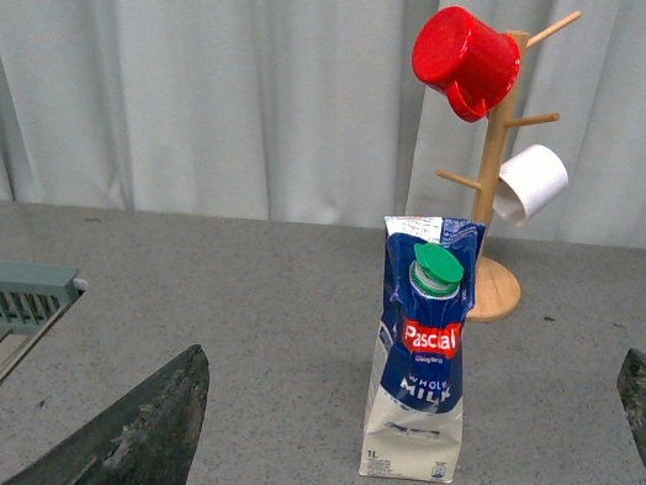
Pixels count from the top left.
Q: On a crowded shelf, which would be harder to squeeze into a gap, the green cap at <437, 272> or the red cup?
A: the red cup
Q: If y coordinates were measured upward from the bottom edge of the photo, which of the red cup or the green cap at <437, 272> would have the smaller y?
A: the green cap
Q: If a gradient fades the image to black at its top edge, which of the green cap at <437, 272> or the red cup would be dimmed more?
A: the red cup
Q: At the same range, which of the green cap at <437, 272> or the red cup would return more points to a depth camera?
A: the red cup
Q: Which half of the photo, left or right, would you crop off to keep the red cup?
A: left
